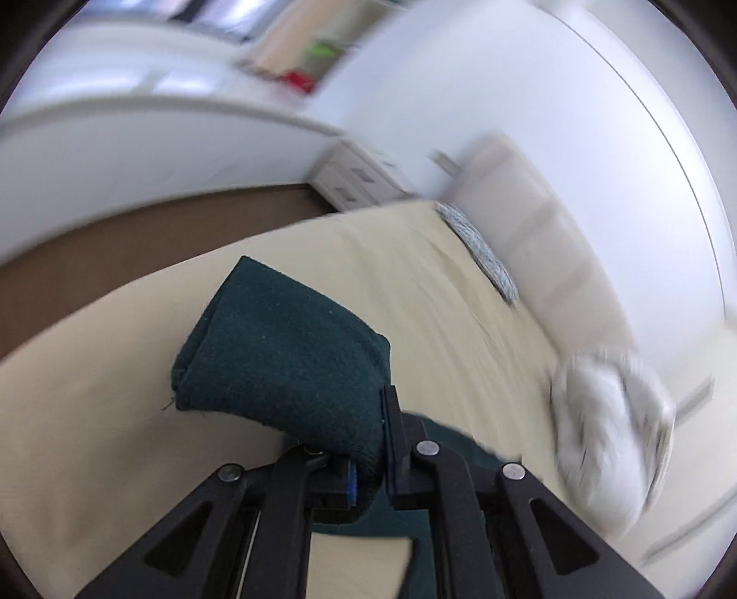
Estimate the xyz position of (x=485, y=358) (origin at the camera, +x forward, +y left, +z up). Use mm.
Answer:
(573, -252, -82)

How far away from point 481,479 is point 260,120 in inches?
48.87

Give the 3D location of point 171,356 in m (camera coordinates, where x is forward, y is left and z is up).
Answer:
(0.162, 0.138, -0.025)

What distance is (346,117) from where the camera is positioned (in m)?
1.338

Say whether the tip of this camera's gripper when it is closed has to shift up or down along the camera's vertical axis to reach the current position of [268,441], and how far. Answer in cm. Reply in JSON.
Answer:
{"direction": "down", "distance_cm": 5.1}

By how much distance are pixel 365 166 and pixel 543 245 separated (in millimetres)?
1129

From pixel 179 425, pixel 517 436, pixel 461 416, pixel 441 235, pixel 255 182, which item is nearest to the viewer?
pixel 179 425

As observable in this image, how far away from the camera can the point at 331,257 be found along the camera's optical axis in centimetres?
37.4

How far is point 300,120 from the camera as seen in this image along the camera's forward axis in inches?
40.18

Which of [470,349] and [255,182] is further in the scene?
[255,182]

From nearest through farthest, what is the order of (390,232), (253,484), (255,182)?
(253,484) < (390,232) < (255,182)

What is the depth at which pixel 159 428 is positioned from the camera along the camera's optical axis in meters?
0.130

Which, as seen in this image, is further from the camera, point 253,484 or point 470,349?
point 470,349

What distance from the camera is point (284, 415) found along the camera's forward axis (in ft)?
0.252

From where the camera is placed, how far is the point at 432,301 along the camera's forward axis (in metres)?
0.531

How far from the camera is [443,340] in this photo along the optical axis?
469 millimetres

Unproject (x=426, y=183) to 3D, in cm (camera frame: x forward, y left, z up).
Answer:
(164.5, -36.9, 88.5)

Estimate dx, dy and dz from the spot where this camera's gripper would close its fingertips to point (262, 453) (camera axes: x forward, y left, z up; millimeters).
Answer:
(42, 73, -57)

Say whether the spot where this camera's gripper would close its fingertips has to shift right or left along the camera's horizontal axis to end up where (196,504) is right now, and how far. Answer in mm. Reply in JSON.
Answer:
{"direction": "left", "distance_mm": 43}

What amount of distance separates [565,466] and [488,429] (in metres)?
0.462

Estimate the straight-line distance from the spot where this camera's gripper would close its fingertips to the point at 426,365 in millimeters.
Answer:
267

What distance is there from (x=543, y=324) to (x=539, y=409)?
3.462ft

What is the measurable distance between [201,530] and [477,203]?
68.06 inches

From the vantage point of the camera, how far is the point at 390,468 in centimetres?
7.6

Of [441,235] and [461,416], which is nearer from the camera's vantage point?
[461,416]

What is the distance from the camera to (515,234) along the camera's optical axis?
1435 mm

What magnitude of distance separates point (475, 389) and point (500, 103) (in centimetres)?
179.9
